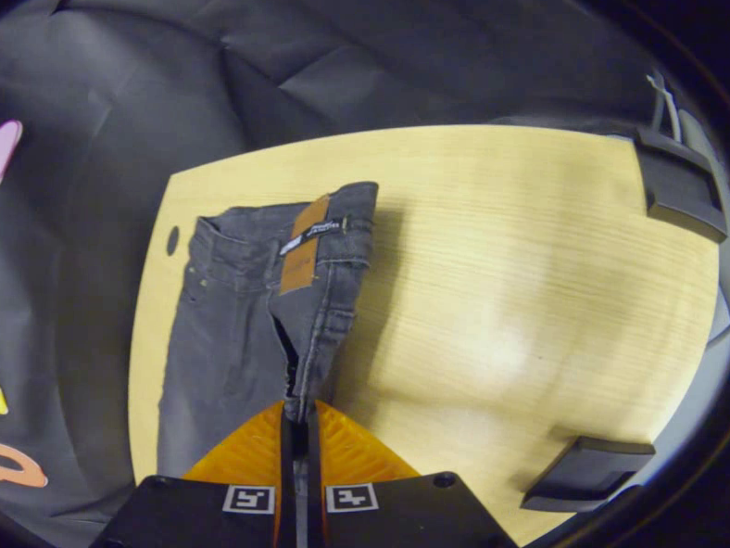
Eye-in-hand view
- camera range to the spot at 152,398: 41.1 centimeters
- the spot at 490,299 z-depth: 15.2 centimeters
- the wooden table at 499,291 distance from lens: 15.0 centimeters
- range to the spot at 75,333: 38.9 centimeters
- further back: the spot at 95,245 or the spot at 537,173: the spot at 95,245
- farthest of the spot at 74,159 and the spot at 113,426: the spot at 113,426
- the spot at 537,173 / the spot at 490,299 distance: 8.7 centimeters
